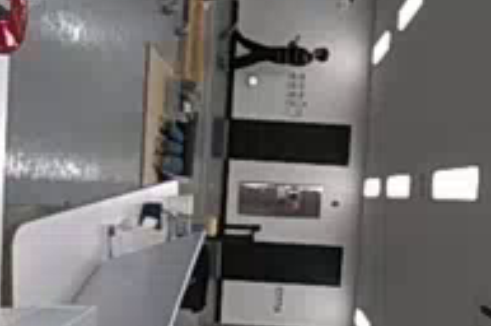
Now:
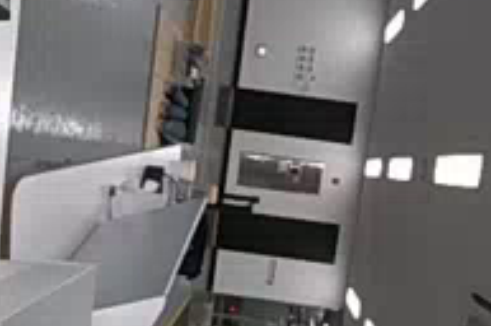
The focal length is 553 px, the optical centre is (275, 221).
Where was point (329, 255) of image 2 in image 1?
[335, 278]
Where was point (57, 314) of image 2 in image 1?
out of view
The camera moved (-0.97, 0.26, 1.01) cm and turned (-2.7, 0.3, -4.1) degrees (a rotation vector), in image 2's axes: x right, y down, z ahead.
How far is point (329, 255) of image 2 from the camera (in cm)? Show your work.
Same point in image 1: (335, 278)
Lens distortion: small
Corrected for the turn = (335, 278) rotated by (2.7, -0.3, 4.1) degrees = (329, 256)
Parallax in y = 256 − 255 = 1 px, too small to triangulate
Estimated depth ≈ 804.9 cm
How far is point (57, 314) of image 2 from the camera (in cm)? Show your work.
Same point in image 1: out of view, so can't triangulate
Estimated depth ≈ 52.6 cm
